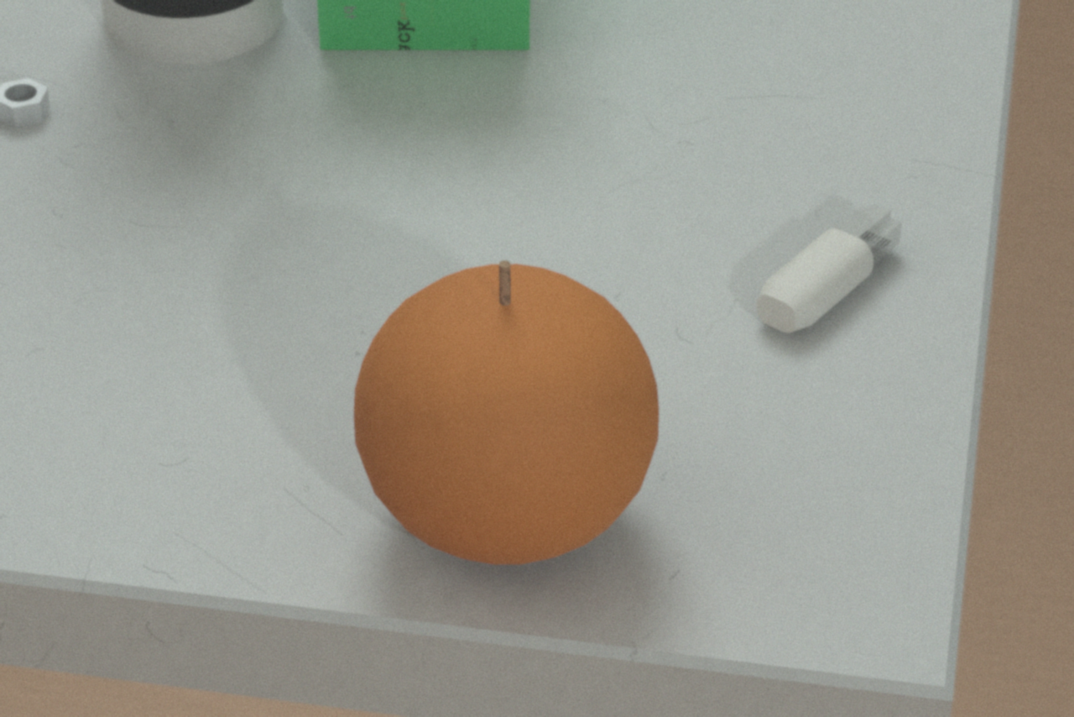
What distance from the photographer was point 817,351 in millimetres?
705

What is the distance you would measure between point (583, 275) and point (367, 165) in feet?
0.244

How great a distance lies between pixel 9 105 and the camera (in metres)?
0.777

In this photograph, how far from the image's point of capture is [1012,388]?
6.317 ft

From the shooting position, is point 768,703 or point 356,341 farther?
point 356,341

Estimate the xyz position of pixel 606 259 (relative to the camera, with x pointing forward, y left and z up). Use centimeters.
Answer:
(73.4, -1.8, 2.5)

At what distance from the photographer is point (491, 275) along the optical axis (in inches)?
24.73

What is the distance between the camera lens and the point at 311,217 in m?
0.749

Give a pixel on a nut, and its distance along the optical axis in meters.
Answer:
(23,102), 0.778 meters

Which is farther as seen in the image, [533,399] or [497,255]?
[497,255]

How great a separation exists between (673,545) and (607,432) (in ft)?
0.159

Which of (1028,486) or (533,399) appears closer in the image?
(533,399)

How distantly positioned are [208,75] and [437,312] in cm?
20.6

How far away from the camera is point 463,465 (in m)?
0.607

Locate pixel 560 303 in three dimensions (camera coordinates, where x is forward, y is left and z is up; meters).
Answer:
(0.620, -0.005, 0.012)

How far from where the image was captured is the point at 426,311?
2.039ft

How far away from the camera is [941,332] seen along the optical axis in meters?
0.711

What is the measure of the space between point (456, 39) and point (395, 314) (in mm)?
194
